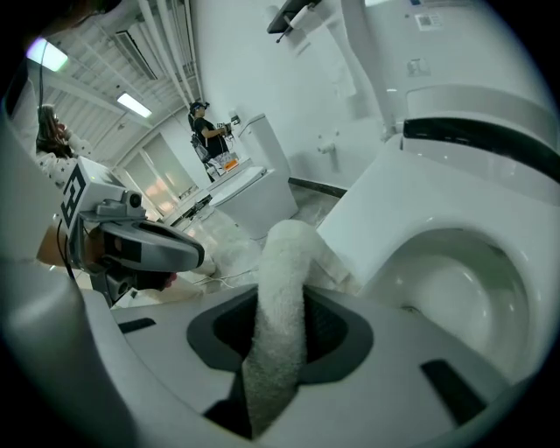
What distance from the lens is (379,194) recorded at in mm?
150

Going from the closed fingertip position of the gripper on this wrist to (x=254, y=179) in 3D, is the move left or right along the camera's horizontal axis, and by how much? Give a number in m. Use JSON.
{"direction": "left", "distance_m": 0.147}

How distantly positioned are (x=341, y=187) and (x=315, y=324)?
915 millimetres

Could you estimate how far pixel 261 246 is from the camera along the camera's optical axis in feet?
3.089

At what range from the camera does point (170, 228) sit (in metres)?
0.132

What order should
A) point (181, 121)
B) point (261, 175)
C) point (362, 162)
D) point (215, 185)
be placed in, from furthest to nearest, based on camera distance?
point (181, 121), point (215, 185), point (261, 175), point (362, 162)

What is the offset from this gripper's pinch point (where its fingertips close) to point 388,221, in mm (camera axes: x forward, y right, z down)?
(21, 133, -51)

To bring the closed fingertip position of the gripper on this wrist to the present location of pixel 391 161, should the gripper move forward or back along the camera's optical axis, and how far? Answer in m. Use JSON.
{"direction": "forward", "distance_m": 0.056}

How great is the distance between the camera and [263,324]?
71mm

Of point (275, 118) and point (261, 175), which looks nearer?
point (261, 175)

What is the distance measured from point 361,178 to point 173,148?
4.588 meters

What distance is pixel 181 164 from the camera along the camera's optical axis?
315.7 cm

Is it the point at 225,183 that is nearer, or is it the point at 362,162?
the point at 362,162

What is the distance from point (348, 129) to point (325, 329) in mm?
737

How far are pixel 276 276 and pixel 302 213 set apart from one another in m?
0.941

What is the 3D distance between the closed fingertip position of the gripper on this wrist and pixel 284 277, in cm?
3.2

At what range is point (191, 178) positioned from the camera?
3.409m

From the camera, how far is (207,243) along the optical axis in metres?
1.417

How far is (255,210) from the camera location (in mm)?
863

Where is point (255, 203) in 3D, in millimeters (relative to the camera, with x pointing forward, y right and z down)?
(835, -159, -108)

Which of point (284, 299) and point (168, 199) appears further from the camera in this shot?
point (168, 199)

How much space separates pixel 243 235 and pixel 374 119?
3.884ft

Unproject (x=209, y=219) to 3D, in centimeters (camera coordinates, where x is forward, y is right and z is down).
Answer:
(210.1, -119.9, -1.8)

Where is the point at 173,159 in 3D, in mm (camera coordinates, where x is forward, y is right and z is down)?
(3015, -3068, -1754)

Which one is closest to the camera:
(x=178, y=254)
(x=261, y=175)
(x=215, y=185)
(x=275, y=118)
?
(x=178, y=254)

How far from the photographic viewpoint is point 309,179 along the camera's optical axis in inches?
45.75

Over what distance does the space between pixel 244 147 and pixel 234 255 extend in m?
0.863
